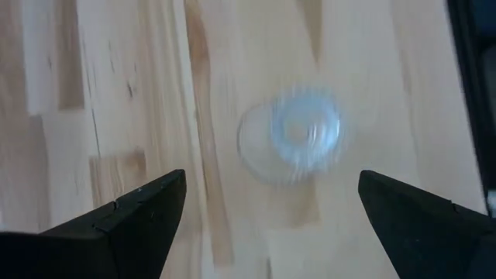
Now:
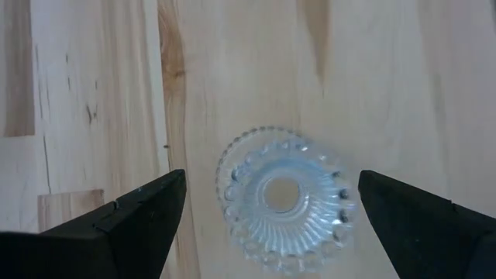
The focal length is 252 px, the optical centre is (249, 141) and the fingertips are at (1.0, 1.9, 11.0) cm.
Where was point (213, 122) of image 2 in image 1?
[233, 97]
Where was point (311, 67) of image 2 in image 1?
[309, 50]
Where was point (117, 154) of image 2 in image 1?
[155, 123]
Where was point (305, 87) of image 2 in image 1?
[304, 65]
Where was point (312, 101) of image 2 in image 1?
[310, 76]
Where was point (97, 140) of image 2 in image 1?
[137, 111]
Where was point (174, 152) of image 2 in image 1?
[202, 122]
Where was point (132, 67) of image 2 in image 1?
[165, 52]
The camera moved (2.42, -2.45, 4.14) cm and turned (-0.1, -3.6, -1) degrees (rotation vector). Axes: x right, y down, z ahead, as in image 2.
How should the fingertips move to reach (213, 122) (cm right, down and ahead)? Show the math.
Same point in image 1: (233, 97)
Lens distortion: small
Corrected for the turn = (233, 97) rotated by (0.1, 3.6, 1) degrees = (250, 96)
Disparity in x = 250 − 213 = 37 px
Pixels from centre = 250 − 249 = 1 px
Depth = (focal length × move right − pixels from centre × move ahead) / disparity = (252 × 2.42 − 1 × 4.14) / 37 = (609.84 − 4.14) / 37 = 605.7 / 37 = 16.4 cm
Right of the camera = (x − centre x) × depth / focal length = (213 − 249) × 16.4 / 252 = -2.3 cm
Down from the camera = (y − centre y) × depth / focal length = (122 − 141) × 16.4 / 252 = -1.2 cm
Offset = (right, down, depth) − fingertips = (-2.3, -1.2, 16.4) − (1.0, 1.9, 11.0) = (-3.3, -3.1, 5.4) cm
Is that point where the fingertips would close? no
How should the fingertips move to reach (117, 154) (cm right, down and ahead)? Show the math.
Same point in image 1: (155, 123)
Lens distortion: small
Corrected for the turn = (155, 123) rotated by (0.1, 3.6, 1) degrees = (173, 121)
Disparity in x = 173 − 117 = 56 px
Pixels from centre = 173 − 249 = -76 px
Depth = (focal length × move right − pixels from centre × move ahead) / disparity = (252 × 2.42 − (-76) × 4.14) / 56 = (609.84 − (-314.64)) / 56 = 924.48 / 56 = 16.5 cm
Right of the camera = (x − centre x) × depth / focal length = (117 − 249) × 16.5 / 252 = -8.6 cm
Down from the camera = (y − centre y) × depth / focal length = (154 − 141) × 16.5 / 252 = 0.9 cm
Offset = (right, down, depth) − fingertips = (-8.6, 0.9, 16.5) − (1.0, 1.9, 11.0) = (-9.6, -1.0, 5.5) cm
Is that point where the fingertips would close? no
